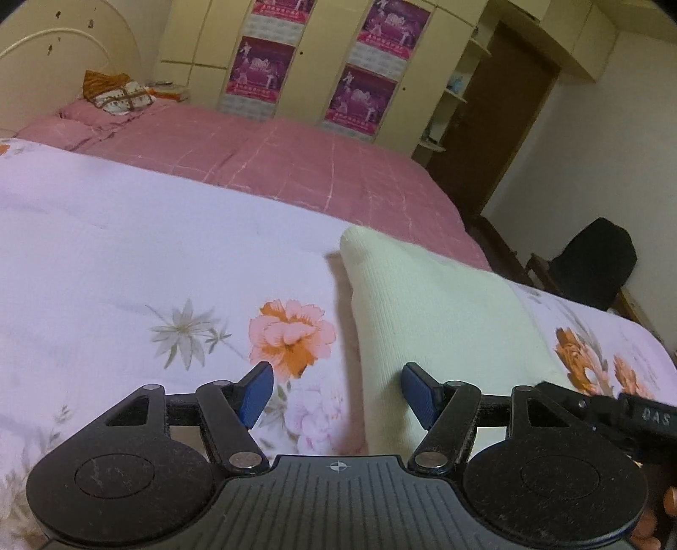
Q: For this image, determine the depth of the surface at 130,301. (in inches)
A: about 5.6 in
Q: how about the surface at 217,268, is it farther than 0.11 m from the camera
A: yes
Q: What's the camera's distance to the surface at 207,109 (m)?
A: about 1.452 m
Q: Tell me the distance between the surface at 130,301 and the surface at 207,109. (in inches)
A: about 70.0 in
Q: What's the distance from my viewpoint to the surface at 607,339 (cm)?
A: about 35.4 cm
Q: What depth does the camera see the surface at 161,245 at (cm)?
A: about 17.9 cm
